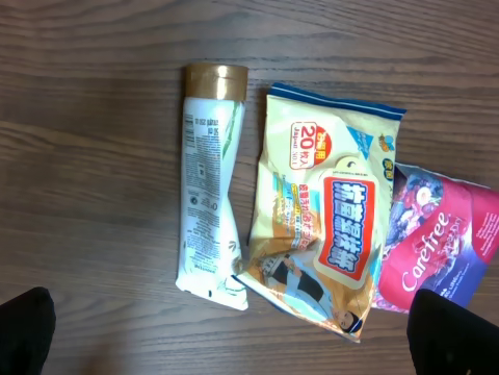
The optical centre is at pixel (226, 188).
> Identify the packet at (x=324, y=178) and give its position relative to the camera as x, y, z in cm, using the axes x right, y down, z forward.
(8.2, -0.8, 28.0)
